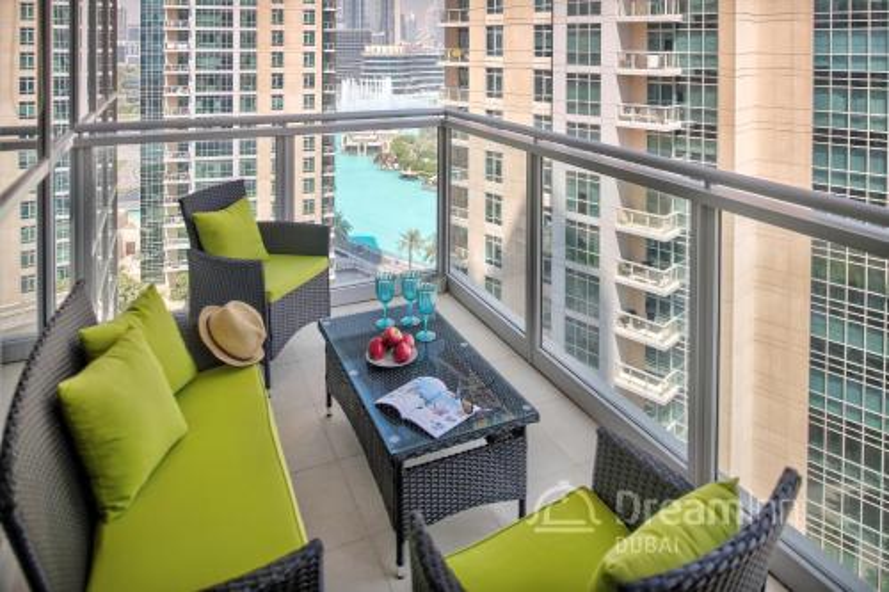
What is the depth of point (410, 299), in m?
2.625
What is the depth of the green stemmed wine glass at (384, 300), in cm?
263.3
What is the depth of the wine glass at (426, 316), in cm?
253.1
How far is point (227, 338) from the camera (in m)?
2.303
